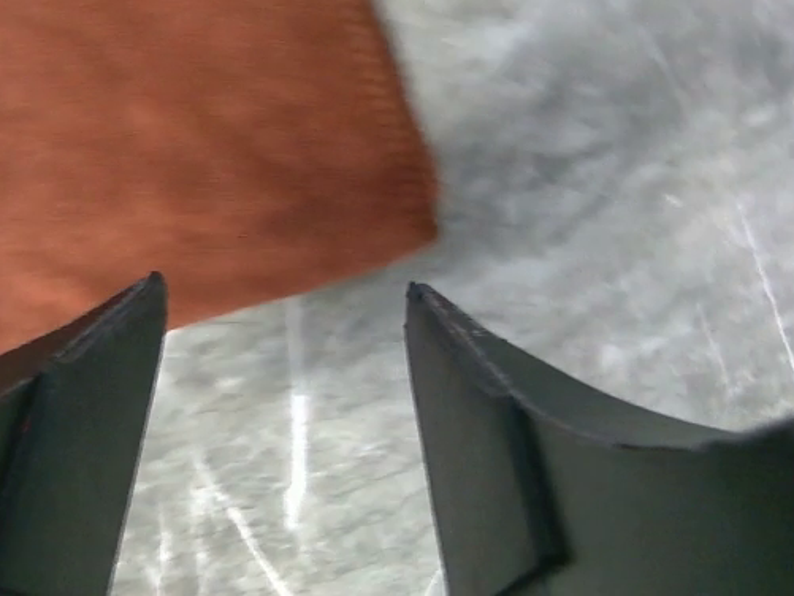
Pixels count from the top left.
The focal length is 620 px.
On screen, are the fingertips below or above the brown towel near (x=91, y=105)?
below
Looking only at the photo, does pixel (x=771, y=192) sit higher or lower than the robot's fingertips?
higher
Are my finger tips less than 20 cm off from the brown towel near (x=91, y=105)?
yes
